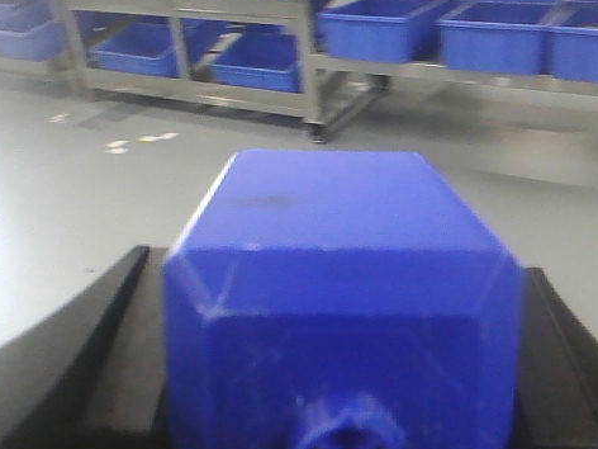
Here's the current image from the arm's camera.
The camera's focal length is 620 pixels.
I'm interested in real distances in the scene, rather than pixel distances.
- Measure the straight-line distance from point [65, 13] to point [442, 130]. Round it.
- 1.9 metres
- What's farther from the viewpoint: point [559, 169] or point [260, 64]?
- point [260, 64]
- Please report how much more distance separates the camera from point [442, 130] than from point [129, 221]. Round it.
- 0.4 metres
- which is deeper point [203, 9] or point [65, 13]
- point [65, 13]
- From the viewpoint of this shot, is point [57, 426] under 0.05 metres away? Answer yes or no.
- no
